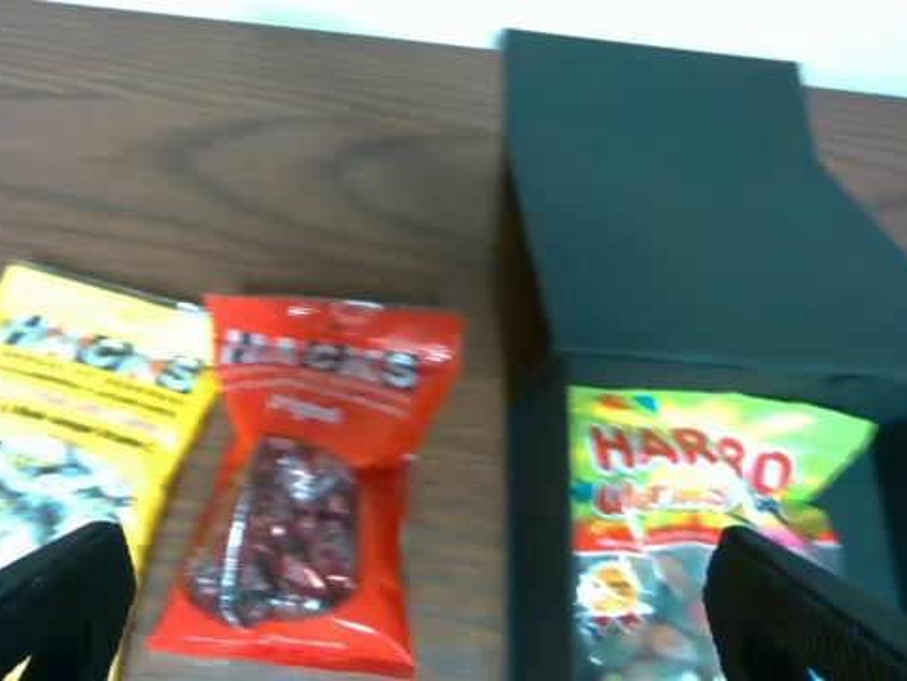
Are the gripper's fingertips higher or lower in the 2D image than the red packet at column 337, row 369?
lower
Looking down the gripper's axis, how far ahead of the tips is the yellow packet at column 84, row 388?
15.7 cm
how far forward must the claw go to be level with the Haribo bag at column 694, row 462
15.9 cm
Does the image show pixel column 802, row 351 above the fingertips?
yes
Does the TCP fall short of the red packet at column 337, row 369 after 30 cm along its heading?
no
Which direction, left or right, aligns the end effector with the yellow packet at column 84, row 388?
left
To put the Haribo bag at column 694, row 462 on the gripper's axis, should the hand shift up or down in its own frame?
down
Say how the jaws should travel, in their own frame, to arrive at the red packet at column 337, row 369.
left 3.3 cm, down 5.7 cm, forward 16.6 cm
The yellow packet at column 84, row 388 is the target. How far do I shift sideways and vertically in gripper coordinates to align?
left 14.3 cm, down 6.2 cm
